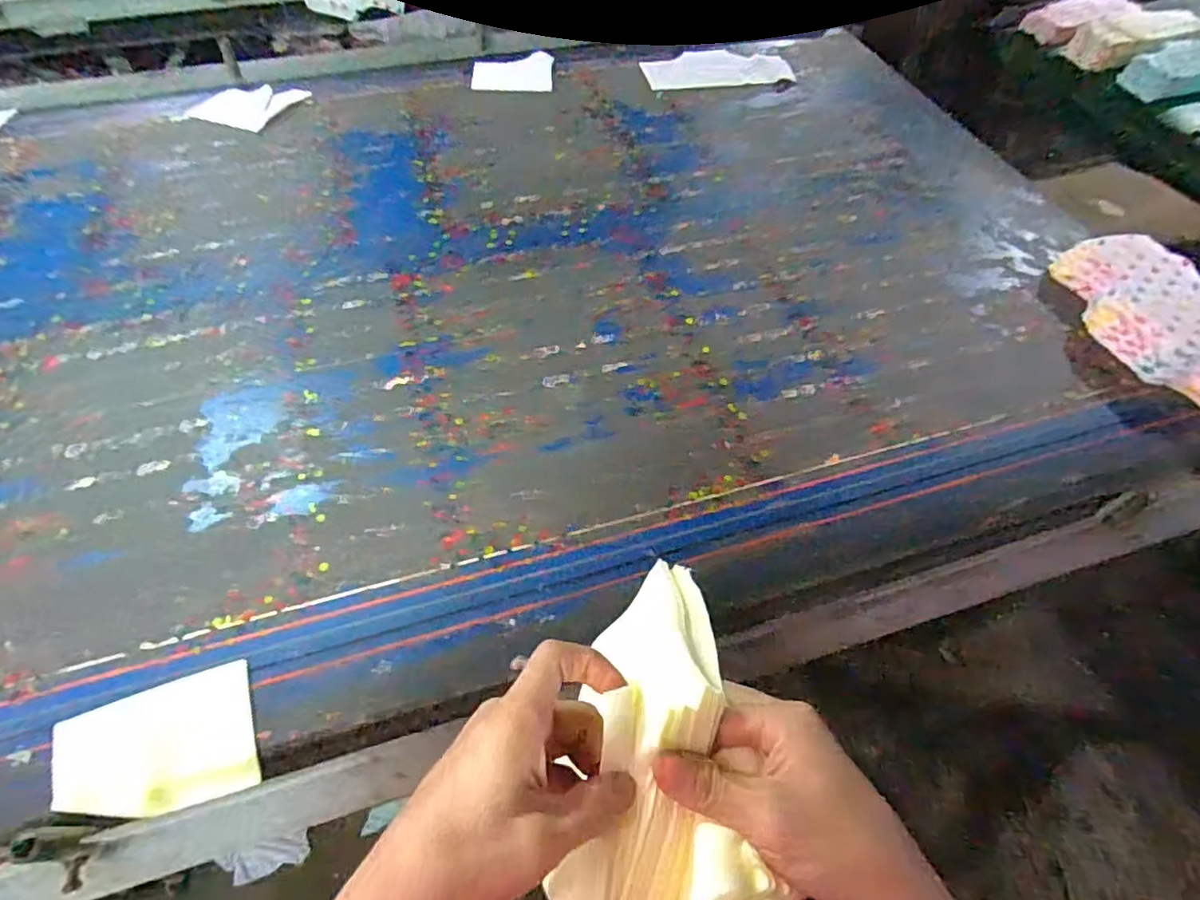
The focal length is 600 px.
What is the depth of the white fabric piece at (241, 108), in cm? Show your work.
Endpoints: (172, 117), (302, 102)
Actual span: about 24.0 cm
Apparent span = sqrt((302 - 172)^2 + (117 - 102)^2) = 131 px
Distance = focal length * actual span / apparent span = 600 * 24.0 / 131 = 109.9 cm
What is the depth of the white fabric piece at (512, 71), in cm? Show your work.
Endpoints: (472, 71), (552, 72)
Actual span: about 16.2 cm
Apparent span = sqrt((552 - 472)^2 + (72 - 71)^2) = 80 px
Distance = focal length * actual span / apparent span = 600 * 16.2 / 80 = 121.5 cm
